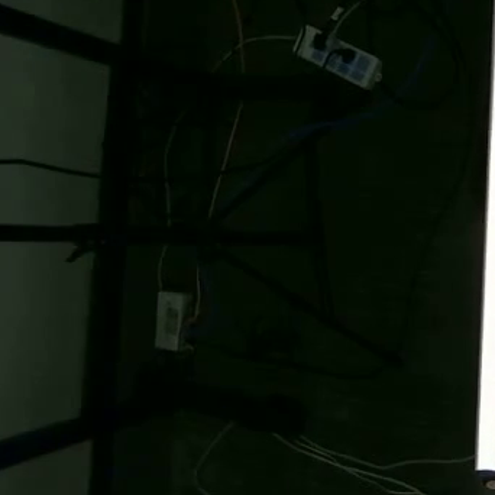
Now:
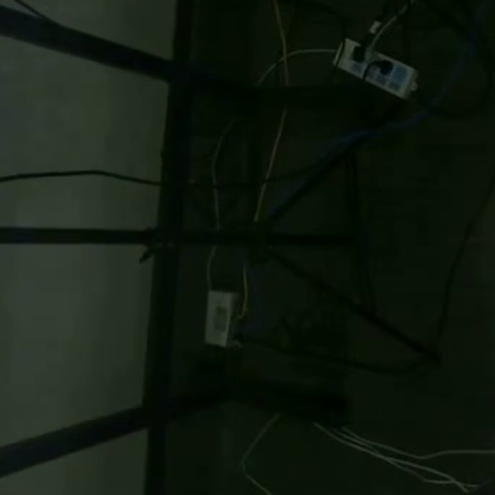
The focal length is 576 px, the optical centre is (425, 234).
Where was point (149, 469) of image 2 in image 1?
[93, 483]
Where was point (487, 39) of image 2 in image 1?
[454, 28]
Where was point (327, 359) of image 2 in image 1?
[284, 364]
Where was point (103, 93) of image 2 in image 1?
[41, 78]
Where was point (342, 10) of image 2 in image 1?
out of view
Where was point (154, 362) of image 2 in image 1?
[98, 368]
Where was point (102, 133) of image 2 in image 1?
[39, 122]
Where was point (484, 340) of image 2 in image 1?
[449, 345]
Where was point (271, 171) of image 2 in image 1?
[225, 165]
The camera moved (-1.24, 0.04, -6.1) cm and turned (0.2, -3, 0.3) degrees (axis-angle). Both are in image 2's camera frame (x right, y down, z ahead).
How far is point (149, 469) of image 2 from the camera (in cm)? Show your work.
Match in image 1: (93, 483)
Lens distortion: too large to triangulate
Depth ≈ 147.9 cm
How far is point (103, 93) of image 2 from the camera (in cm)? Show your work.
Match in image 1: (41, 78)
Lens distortion: too large to triangulate
Depth ≈ 135.6 cm
